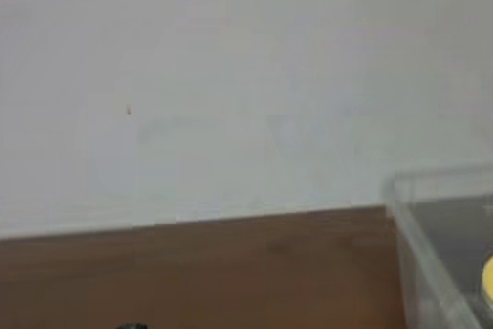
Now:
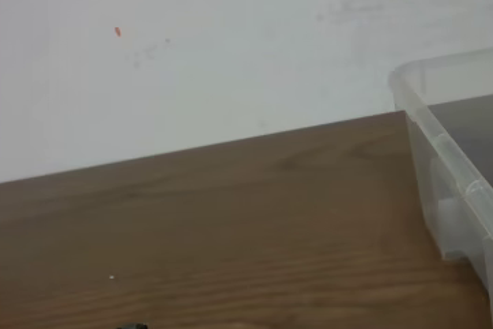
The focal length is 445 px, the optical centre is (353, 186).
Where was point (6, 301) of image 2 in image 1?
out of view
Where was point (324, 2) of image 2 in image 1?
[325, 101]
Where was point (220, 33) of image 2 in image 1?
[226, 120]
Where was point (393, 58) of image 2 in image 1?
[385, 156]
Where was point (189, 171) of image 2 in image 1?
[177, 247]
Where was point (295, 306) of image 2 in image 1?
out of view
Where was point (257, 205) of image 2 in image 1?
[242, 289]
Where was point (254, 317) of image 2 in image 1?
out of view
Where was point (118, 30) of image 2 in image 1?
[128, 110]
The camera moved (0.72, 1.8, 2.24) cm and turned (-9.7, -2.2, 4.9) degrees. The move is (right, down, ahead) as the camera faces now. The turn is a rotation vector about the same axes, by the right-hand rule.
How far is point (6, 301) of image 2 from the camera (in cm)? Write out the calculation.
Match in image 1: out of view, so can't triangulate
Depth ≈ 38.7 cm
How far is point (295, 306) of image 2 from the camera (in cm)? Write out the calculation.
Match in image 1: out of view, so can't triangulate
Depth ≈ 33.6 cm
